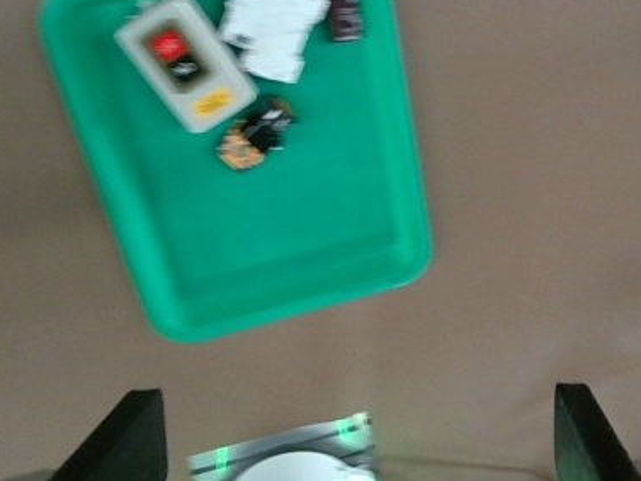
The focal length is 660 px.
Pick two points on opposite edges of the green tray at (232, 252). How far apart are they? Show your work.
Physical size ≈ 26.9 cm
Edge pixels: (90, 169), (409, 108)
Apparent size = √((409 − 90)² + (169 − 108)²) = 325 px
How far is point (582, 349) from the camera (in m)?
0.773
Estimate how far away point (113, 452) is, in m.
0.124
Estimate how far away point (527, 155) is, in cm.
65.7
